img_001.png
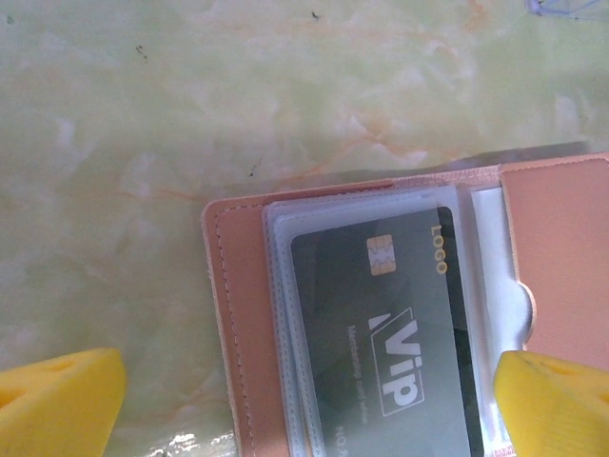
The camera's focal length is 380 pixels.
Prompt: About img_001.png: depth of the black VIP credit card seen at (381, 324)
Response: Looks like 10.8 centimetres.

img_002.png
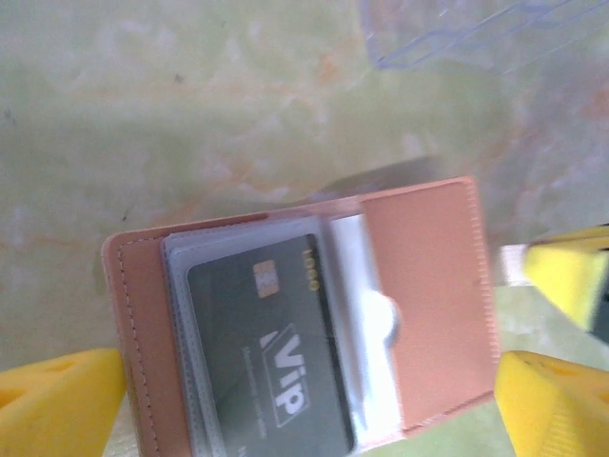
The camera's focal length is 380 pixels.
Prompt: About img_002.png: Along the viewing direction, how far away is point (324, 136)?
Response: It's 16.1 centimetres away.

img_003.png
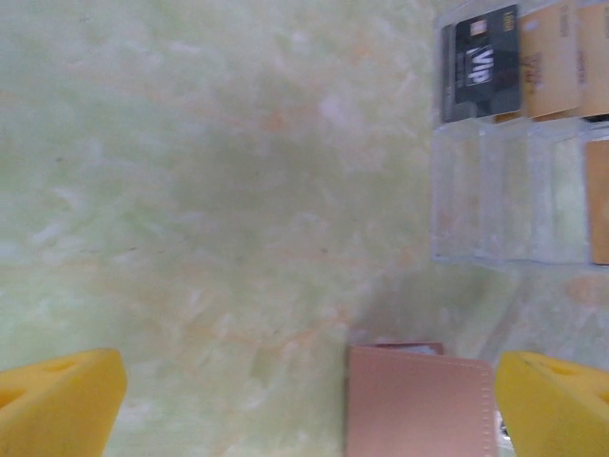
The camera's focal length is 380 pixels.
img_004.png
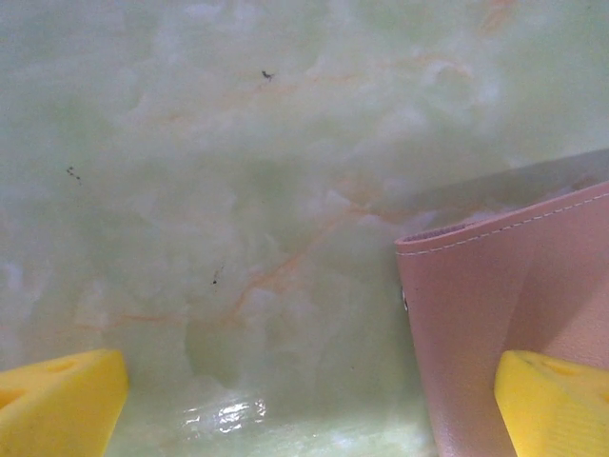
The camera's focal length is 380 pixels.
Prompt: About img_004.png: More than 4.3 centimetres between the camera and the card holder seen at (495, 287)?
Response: Yes

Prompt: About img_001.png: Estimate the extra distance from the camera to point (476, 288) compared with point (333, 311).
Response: My estimate is 2.2 centimetres.

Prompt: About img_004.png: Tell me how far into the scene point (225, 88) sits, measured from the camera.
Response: 9.3 centimetres or so.

